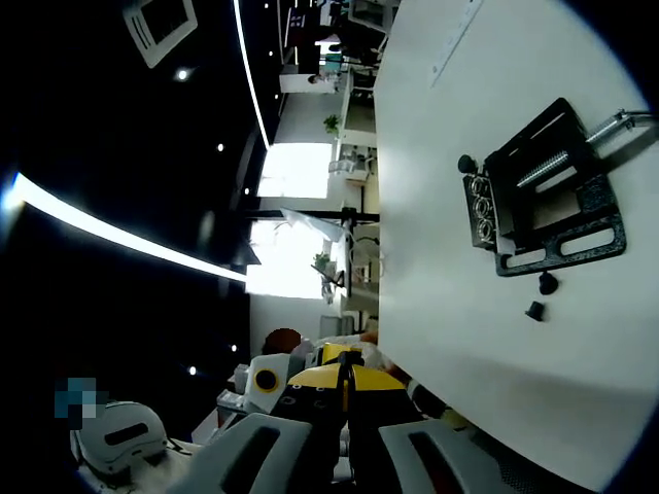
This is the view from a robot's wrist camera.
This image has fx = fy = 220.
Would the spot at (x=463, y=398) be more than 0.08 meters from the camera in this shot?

Yep

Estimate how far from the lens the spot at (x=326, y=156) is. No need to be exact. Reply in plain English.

The range from the camera to the spot at (x=326, y=156) is 4.4 meters.

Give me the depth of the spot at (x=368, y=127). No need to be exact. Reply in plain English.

The photo places the spot at (x=368, y=127) at a depth of 3.3 meters.

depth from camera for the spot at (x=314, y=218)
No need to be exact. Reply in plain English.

The camera is separated from the spot at (x=314, y=218) by 0.8 meters.

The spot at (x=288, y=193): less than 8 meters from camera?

Yep

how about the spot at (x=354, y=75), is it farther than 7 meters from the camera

Nope

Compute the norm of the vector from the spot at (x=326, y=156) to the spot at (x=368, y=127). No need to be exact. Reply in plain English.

Going straight from the spot at (x=326, y=156) to the spot at (x=368, y=127) covers 1.4 meters.

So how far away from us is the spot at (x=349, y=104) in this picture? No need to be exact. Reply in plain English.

The distance between the lens and the spot at (x=349, y=104) is 3.2 meters.

